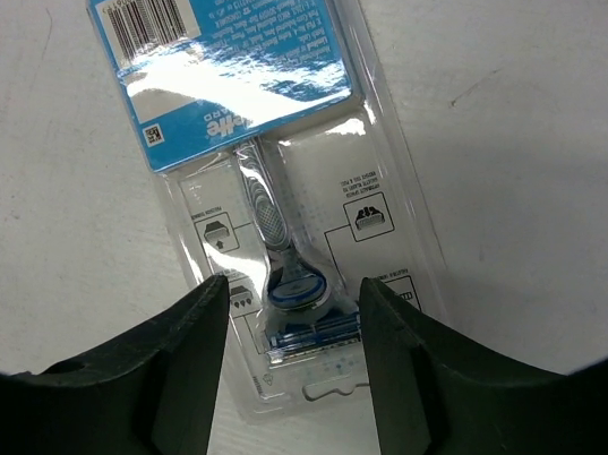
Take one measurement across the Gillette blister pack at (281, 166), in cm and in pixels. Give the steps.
Physical size: about 10.4 cm
Edge pixels: (164, 210), (398, 124)
Apparent size = sqrt((398 - 164)^2 + (210 - 124)^2) = 249 px
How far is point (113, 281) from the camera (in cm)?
20.3
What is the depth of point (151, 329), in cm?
9.7
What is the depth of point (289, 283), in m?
0.177
